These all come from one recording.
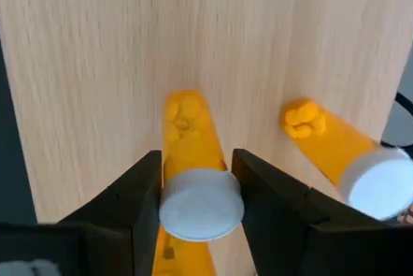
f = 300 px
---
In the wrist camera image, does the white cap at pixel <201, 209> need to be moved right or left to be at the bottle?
right
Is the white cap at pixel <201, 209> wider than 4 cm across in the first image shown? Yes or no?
no
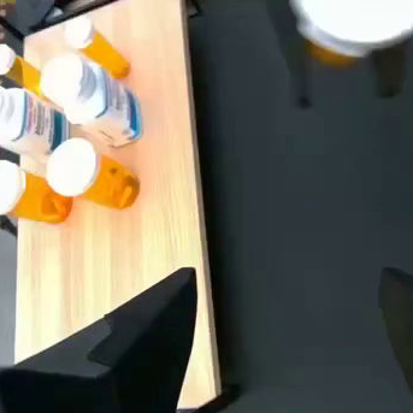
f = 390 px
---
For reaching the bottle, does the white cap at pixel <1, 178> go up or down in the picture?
up
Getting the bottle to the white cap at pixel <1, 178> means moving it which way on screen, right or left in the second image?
left
